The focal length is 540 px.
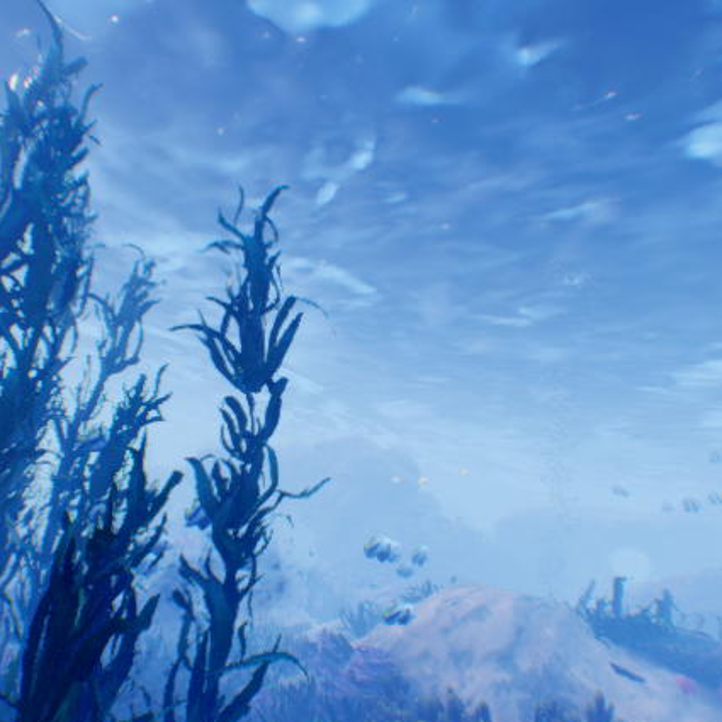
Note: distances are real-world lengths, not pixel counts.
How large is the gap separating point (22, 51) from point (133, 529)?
1188 centimetres

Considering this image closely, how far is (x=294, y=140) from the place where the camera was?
12.9m

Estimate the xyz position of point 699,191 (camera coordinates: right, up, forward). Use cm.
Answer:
(735, 366, 1276)

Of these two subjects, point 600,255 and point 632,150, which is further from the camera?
point 600,255

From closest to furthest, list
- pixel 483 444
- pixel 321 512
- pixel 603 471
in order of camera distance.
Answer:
pixel 321 512 → pixel 483 444 → pixel 603 471

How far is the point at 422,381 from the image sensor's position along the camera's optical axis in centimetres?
2966

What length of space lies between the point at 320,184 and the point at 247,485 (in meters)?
10.9

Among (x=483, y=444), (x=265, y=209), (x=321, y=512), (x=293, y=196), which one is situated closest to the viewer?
(x=265, y=209)

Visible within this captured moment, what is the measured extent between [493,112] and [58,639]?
11549 mm

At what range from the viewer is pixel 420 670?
10362mm

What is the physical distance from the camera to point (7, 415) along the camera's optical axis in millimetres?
4372

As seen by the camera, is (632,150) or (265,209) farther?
(632,150)

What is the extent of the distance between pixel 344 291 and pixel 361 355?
285 inches

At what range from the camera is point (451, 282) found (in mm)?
18462

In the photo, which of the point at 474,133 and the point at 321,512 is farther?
the point at 321,512

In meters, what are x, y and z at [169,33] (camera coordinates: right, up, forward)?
(-3.69, 6.19, 10.50)

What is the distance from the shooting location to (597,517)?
36.4 meters

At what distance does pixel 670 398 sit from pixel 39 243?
2743 centimetres

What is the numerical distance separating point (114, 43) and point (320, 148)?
4.67 metres

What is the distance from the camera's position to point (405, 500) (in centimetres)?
3224

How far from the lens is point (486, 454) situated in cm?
4739

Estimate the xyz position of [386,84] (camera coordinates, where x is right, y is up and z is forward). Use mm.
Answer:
(446, 5353, 11029)

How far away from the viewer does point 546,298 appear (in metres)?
18.5
